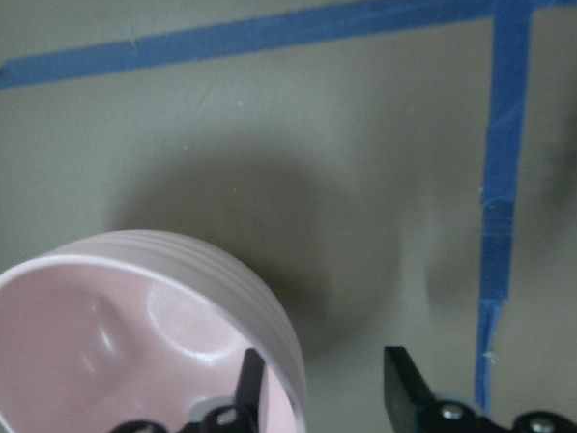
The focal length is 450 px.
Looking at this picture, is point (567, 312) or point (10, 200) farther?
point (10, 200)

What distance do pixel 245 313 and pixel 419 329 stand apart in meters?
0.084

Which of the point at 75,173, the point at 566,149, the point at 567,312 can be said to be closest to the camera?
the point at 566,149

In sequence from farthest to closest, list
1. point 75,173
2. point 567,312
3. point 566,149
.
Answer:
point 75,173
point 567,312
point 566,149

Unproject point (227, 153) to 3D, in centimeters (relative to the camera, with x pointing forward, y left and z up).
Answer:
(16.2, 2.2, 2.3)

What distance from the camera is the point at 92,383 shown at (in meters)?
0.196

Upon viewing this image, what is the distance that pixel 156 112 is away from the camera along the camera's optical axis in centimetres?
16.1

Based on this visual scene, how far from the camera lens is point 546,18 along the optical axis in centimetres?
12.3

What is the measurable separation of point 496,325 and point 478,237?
3.8cm

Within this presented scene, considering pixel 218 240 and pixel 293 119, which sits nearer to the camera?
pixel 293 119

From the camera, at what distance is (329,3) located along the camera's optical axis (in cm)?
13.3

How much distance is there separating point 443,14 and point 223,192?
9.4cm

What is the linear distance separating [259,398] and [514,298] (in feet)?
0.325

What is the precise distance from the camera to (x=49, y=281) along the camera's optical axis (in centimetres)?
16.6

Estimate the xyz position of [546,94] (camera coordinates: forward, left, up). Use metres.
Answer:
(0.131, -0.076, 0.036)

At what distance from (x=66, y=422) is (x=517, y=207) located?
0.629 feet

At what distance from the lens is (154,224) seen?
0.183 metres

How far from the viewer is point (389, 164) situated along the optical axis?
15.1 cm

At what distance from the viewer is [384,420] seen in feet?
0.662

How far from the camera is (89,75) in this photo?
0.161 metres

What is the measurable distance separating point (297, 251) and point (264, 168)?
0.116 feet

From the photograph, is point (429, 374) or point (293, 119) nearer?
point (293, 119)

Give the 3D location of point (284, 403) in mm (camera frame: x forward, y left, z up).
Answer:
(168, 1, -70)
